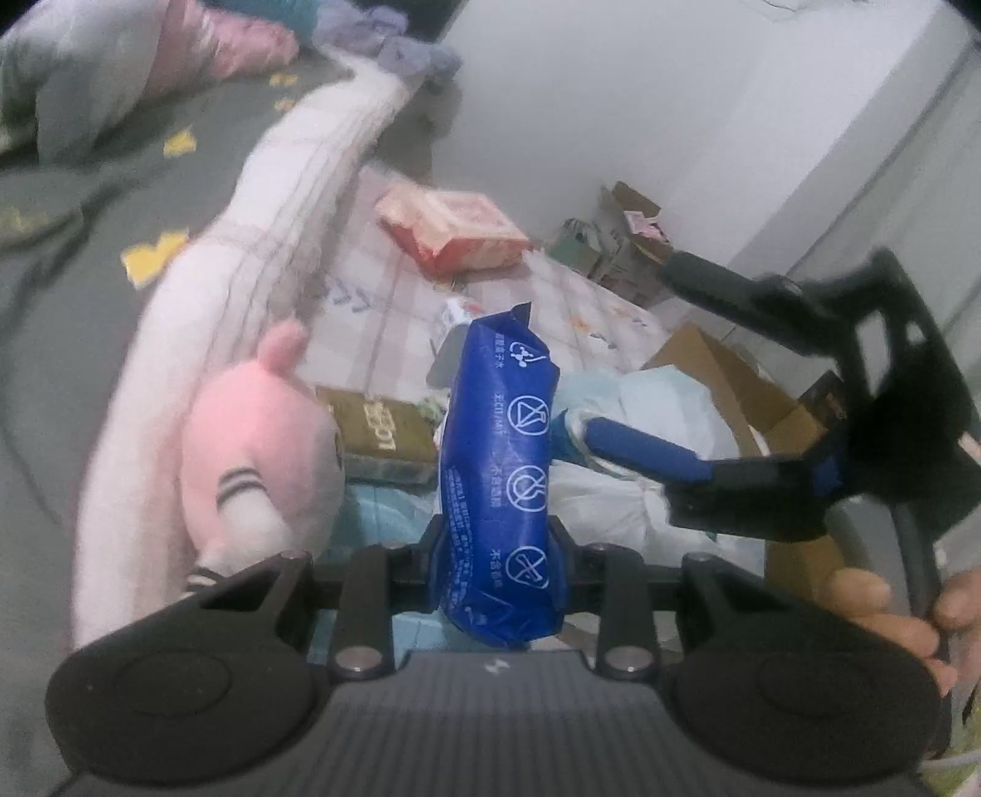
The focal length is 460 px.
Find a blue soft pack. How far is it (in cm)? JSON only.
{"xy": [498, 579], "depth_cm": 12.9}
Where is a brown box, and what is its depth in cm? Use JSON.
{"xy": [699, 355], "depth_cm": 44.5}
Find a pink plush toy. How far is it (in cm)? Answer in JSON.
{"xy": [260, 458], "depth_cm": 14.9}
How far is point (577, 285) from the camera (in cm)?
68.8
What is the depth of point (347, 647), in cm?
6.3
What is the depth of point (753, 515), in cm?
17.3
